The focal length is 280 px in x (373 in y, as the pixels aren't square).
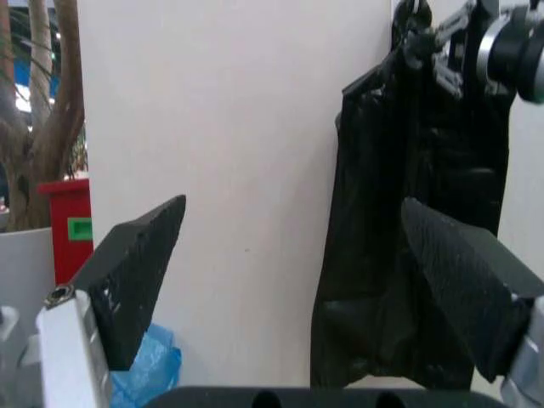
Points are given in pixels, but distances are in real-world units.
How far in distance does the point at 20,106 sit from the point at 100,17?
1.765ft

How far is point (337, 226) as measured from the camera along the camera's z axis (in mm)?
434

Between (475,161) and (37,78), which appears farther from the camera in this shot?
(37,78)

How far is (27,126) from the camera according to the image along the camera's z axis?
778mm

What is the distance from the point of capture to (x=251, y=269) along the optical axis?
512mm

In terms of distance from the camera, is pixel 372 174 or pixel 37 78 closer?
pixel 372 174

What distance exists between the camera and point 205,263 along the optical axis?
50.6 centimetres

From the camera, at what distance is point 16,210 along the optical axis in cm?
77.5

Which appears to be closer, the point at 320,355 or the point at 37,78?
the point at 320,355

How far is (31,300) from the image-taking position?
0.665 metres

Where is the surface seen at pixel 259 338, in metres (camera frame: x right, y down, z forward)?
(-0.019, 0.190, 0.526)

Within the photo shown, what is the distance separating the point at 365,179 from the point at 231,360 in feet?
1.152

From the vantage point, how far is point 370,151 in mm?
439

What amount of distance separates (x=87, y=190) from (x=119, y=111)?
0.772ft

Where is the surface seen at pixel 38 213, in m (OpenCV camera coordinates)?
(-0.662, 0.017, 0.781)

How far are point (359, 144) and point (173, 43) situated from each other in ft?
1.094

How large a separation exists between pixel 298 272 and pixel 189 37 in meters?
0.366

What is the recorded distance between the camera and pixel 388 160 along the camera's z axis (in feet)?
1.462

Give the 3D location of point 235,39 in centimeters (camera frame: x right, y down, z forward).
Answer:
(-5.8, -21.3, 47.0)

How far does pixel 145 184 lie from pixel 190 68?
0.560ft

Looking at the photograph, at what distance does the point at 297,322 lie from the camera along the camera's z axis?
527 millimetres
